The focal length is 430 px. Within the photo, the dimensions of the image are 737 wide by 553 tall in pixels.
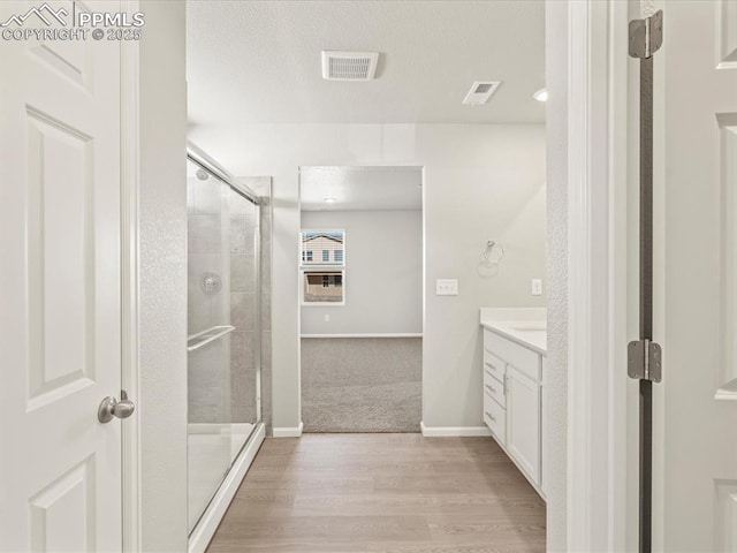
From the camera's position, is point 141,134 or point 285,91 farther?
point 285,91

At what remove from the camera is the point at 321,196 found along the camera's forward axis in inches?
266

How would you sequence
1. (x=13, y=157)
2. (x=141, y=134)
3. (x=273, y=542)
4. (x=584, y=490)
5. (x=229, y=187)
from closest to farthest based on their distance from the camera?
(x=13, y=157) < (x=584, y=490) < (x=141, y=134) < (x=273, y=542) < (x=229, y=187)

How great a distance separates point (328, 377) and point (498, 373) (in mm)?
2783

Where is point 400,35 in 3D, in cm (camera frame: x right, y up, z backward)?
(16, 122, -217)

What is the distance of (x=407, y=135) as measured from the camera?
11.3 ft

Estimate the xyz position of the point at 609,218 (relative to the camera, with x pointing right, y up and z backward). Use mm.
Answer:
(559, 135, -993)

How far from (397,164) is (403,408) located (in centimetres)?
224

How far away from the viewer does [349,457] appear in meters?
2.95

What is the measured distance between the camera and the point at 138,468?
3.96ft

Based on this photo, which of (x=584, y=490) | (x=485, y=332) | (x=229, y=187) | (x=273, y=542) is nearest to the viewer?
(x=584, y=490)

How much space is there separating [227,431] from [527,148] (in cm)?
304

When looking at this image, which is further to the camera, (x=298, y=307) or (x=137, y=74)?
(x=298, y=307)

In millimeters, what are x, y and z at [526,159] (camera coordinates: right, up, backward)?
(1287, 950, -3486)

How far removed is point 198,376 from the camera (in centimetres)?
216

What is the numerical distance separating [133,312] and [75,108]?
20.6 inches

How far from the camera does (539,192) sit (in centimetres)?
349

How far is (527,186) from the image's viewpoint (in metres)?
3.49

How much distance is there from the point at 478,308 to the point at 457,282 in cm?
27

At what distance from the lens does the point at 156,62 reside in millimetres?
1323

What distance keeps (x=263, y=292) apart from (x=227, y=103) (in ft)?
4.56

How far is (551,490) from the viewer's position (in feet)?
3.96

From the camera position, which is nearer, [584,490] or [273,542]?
[584,490]
